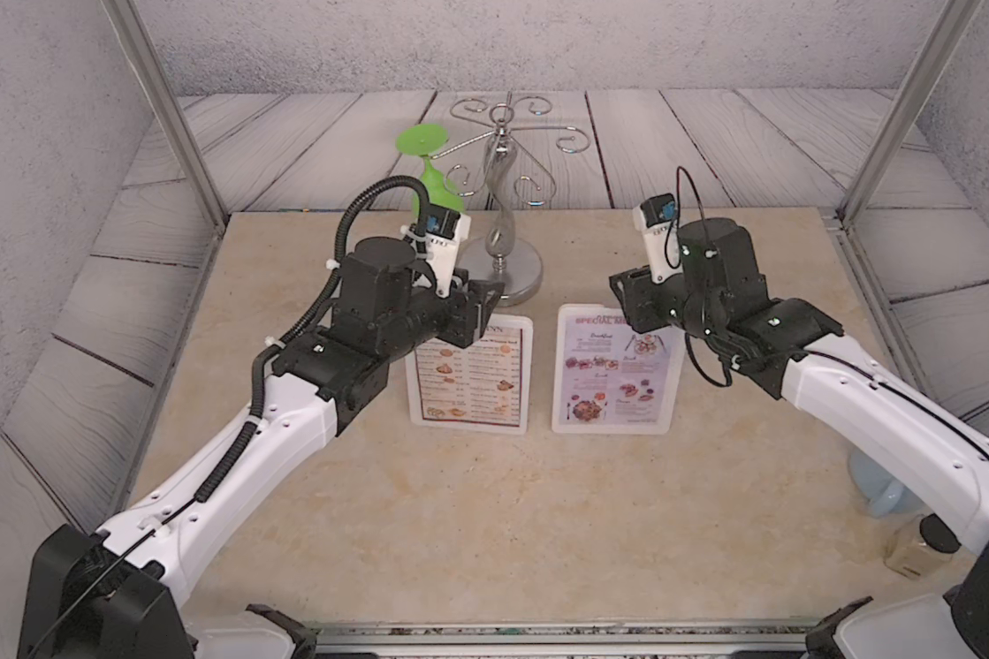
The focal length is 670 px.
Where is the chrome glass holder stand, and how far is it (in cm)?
(509, 263), 113.5 cm
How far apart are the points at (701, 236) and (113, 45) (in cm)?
86.3
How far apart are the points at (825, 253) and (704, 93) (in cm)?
37.2
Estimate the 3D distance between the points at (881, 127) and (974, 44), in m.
0.19
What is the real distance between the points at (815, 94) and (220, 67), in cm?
95.4
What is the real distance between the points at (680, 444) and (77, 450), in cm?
80.7
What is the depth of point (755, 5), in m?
0.97
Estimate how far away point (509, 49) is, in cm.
102.9
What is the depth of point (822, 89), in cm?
108.4
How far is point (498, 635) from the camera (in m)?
0.81
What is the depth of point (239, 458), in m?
0.49
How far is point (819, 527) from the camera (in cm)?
86.8
